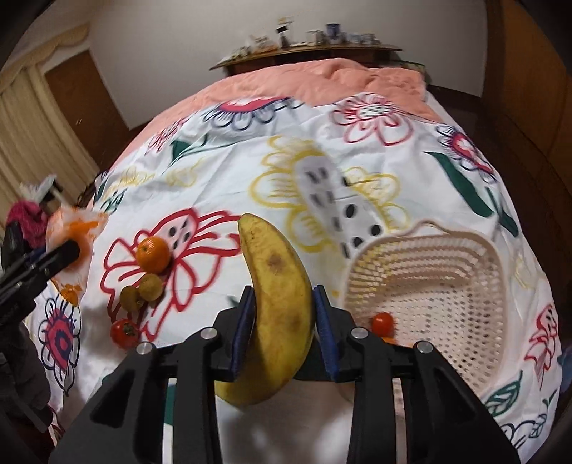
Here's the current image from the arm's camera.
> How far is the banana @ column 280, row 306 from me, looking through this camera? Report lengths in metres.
0.102
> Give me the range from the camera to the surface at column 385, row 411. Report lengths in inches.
1.6
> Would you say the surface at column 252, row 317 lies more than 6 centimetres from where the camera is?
Yep.
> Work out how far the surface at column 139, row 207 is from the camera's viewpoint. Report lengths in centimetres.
27.3
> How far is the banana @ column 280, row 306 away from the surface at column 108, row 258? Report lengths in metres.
0.252
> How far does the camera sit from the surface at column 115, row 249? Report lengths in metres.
0.223
